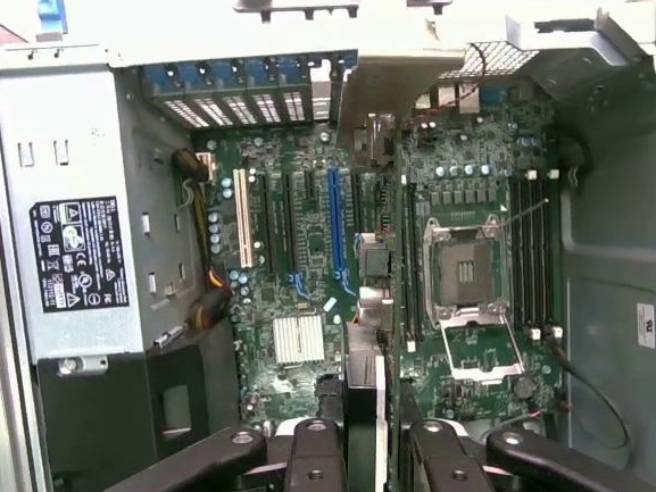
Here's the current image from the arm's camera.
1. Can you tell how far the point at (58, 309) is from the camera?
Approximately 0.260 m.
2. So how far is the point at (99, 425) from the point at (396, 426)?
Approximately 0.221 m.
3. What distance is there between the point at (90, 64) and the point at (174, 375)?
Approximately 0.187 m.
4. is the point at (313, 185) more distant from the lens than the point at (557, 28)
Yes.
